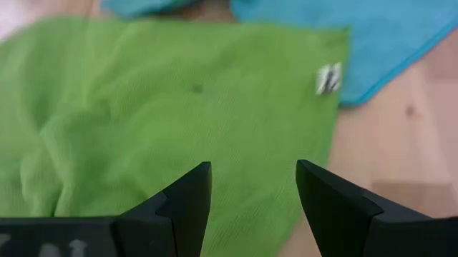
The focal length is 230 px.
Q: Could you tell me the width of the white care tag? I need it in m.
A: about 0.016 meters
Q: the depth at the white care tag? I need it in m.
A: about 0.169 meters
